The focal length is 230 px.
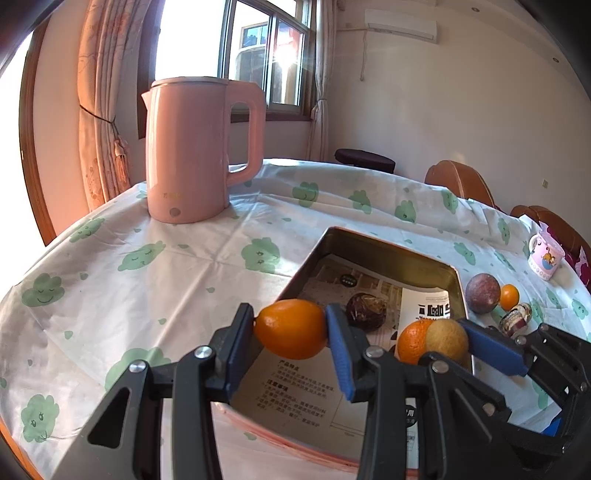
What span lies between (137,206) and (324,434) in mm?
386

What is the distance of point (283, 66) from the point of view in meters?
1.477

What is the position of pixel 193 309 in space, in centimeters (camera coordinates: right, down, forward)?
(-8.4, 5.0, 18.2)

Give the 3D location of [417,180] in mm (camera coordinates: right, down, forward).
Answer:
(1416, -796, 2100)

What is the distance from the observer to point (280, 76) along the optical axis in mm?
1506

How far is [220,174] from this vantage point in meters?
0.315

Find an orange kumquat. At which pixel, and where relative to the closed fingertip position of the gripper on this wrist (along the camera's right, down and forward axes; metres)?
(290, 329), offset (0.001, 0.002, -0.027)

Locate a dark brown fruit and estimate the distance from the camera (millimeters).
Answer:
(366,312), 171 millimeters

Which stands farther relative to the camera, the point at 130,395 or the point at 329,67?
the point at 329,67

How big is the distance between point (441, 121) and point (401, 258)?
8.139ft

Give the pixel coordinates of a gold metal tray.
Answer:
(387,251)

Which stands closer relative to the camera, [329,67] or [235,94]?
[235,94]

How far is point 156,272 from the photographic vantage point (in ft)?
0.703

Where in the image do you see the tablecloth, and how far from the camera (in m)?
(148, 281), 0.203 m

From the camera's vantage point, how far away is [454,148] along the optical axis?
1.722m

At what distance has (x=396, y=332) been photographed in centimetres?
17.7

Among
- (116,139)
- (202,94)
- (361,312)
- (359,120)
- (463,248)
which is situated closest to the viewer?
(361,312)

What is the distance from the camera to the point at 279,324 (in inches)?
4.14

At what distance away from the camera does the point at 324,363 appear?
152mm

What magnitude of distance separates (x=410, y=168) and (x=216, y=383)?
2.608 m

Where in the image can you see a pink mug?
[544, 259]

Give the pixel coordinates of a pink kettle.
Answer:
(192, 151)

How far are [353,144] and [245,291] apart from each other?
2495mm
